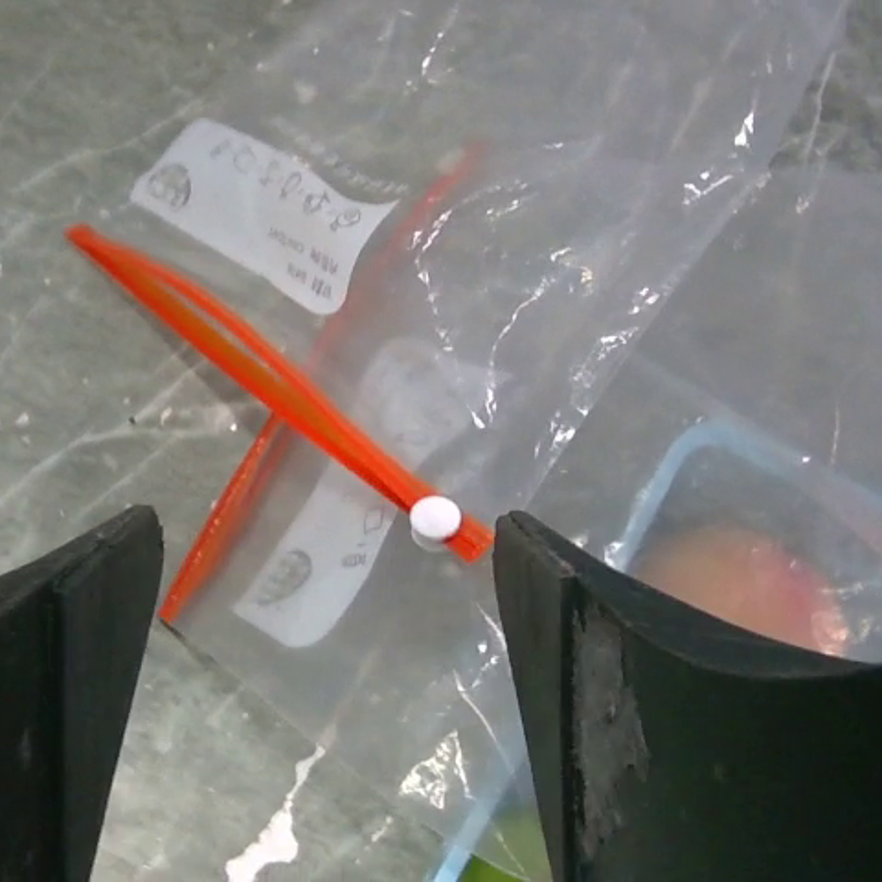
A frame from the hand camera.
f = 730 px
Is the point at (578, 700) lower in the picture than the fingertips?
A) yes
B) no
A

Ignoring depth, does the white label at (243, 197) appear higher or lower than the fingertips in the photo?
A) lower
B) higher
B

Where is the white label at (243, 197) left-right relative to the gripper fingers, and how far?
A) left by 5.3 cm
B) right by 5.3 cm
A

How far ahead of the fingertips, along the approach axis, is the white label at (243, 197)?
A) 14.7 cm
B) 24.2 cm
B

